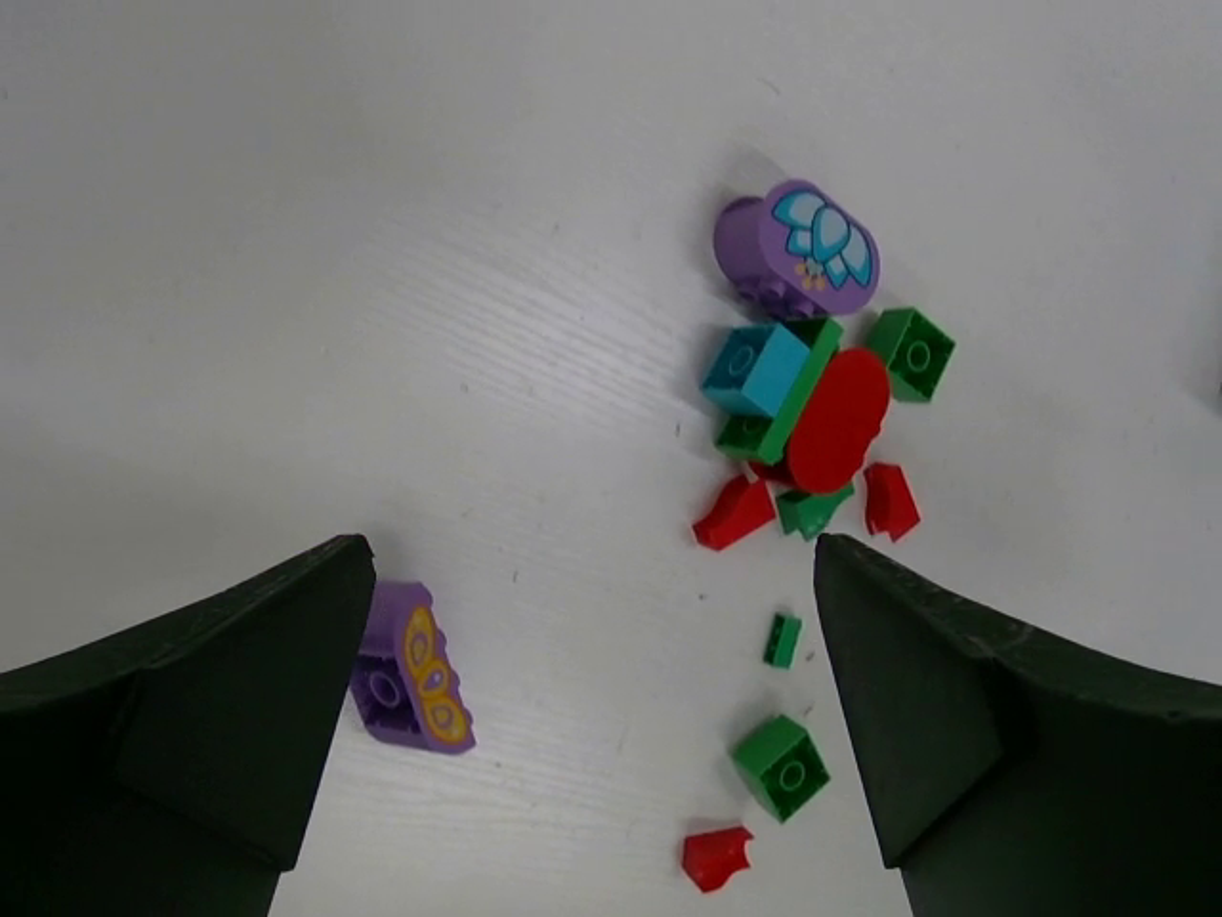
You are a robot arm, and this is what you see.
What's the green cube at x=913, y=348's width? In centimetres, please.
roughly 3.7 centimetres
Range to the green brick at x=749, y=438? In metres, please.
roughly 0.301 metres
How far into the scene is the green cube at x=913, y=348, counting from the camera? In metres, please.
roughly 0.336 metres
